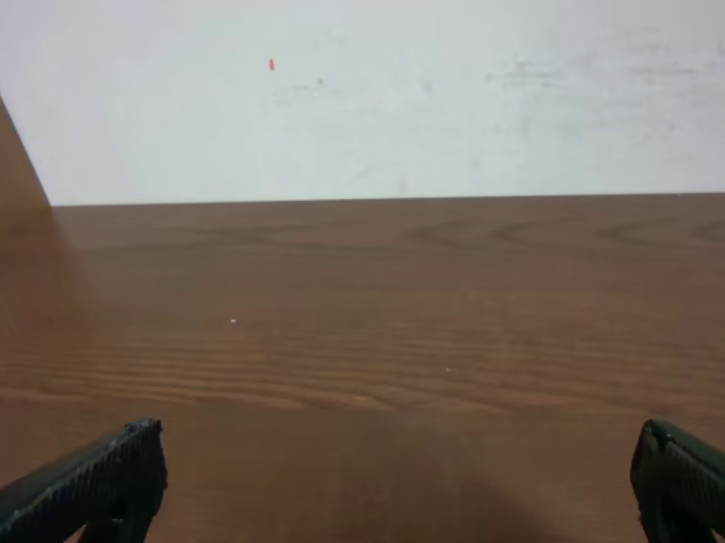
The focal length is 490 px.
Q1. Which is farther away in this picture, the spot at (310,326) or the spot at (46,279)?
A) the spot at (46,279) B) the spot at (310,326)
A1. A)

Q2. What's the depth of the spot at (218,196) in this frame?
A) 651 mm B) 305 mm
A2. A)

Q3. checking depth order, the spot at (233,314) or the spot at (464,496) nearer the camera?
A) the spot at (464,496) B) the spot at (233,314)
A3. A)

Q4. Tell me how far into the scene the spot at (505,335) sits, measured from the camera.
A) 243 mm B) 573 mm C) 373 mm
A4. C)

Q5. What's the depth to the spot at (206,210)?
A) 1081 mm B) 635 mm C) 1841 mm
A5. B)

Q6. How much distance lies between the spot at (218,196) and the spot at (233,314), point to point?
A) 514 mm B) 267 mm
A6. B)

